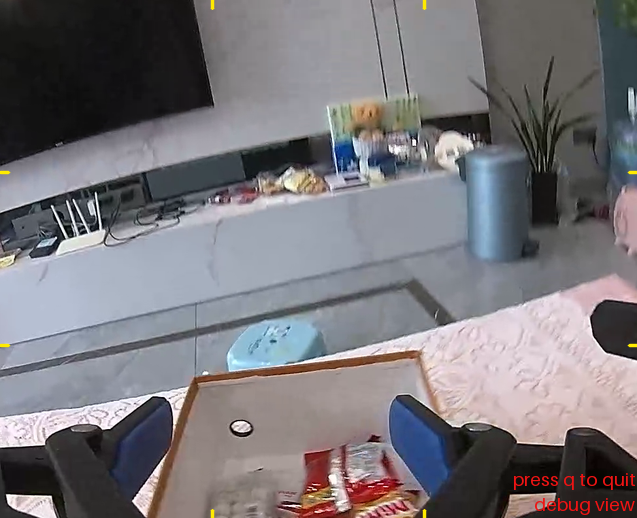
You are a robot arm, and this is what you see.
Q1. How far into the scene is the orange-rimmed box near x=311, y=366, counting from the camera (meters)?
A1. 0.43 m

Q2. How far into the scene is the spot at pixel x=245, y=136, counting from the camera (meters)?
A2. 1.87 m

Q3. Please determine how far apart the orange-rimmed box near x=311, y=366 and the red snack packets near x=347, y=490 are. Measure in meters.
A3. 0.12 m

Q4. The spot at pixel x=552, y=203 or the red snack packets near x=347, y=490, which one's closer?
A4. the red snack packets near x=347, y=490

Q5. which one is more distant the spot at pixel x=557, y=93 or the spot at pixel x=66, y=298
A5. the spot at pixel x=557, y=93

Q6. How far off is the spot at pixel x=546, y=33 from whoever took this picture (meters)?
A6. 1.99 m

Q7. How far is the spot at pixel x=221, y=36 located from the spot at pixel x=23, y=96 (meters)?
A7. 0.79 m

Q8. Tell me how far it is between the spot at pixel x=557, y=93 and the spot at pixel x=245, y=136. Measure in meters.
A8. 1.52 m

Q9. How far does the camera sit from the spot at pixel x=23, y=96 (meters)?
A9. 1.51 m

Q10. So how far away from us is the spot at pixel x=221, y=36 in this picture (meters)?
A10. 1.70 m

